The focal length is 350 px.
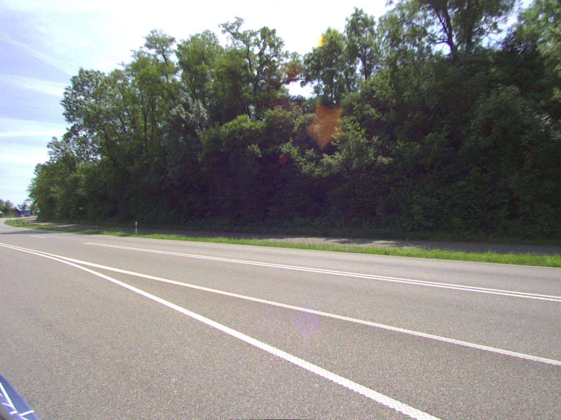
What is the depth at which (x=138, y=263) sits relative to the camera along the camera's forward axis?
1070 cm

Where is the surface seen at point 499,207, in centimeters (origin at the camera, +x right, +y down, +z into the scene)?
(1085, -14, 1747)

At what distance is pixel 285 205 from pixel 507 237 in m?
14.2

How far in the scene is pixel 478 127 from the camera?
57.9ft

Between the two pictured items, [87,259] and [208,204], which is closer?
[87,259]

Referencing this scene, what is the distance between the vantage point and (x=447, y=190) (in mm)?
18338

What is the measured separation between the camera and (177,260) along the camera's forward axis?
37.3ft

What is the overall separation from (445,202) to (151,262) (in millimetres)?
14659

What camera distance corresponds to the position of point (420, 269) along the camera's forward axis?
28.7 feet

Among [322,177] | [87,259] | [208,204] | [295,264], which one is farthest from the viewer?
[208,204]

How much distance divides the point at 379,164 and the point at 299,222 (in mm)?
6574

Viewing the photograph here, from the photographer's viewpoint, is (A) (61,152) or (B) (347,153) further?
(A) (61,152)

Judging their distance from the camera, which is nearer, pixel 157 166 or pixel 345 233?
pixel 345 233

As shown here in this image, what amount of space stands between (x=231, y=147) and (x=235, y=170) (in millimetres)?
2866

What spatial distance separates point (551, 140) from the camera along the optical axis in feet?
51.2

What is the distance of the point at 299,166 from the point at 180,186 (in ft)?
50.5

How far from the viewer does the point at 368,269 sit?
9030 mm

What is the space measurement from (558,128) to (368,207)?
9555mm

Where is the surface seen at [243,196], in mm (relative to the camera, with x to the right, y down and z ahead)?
(-2927, -1063, 27775)

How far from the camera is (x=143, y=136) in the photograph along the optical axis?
46567 millimetres

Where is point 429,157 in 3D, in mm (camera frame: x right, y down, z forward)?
(8024, -2769, 18946)

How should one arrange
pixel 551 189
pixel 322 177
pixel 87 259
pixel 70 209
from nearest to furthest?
pixel 87 259, pixel 551 189, pixel 322 177, pixel 70 209

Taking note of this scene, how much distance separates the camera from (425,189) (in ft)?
63.0
